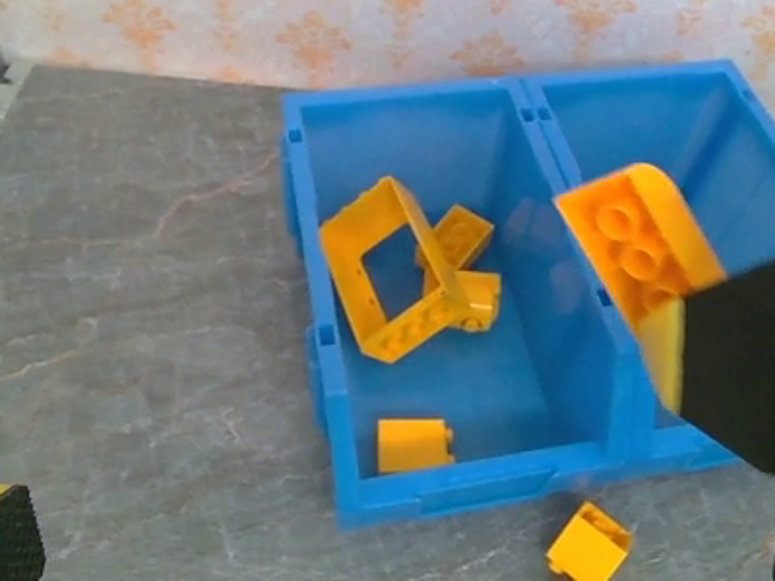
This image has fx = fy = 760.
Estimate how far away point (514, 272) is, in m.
0.505
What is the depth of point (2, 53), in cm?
64.7
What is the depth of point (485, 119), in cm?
49.6
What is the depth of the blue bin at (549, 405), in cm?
46.1
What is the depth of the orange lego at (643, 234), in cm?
25.3
